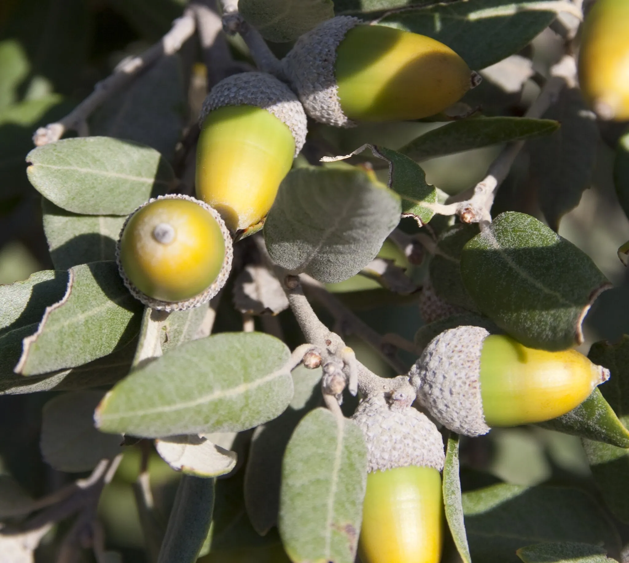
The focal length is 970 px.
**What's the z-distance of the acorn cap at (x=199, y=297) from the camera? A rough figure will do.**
15 centimetres

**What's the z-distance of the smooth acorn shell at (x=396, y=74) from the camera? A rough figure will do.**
17 centimetres

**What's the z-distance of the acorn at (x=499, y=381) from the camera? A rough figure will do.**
15 centimetres

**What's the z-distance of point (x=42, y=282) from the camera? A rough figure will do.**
16 centimetres

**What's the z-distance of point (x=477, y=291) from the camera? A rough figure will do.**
16 centimetres

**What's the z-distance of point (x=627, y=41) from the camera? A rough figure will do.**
17 centimetres

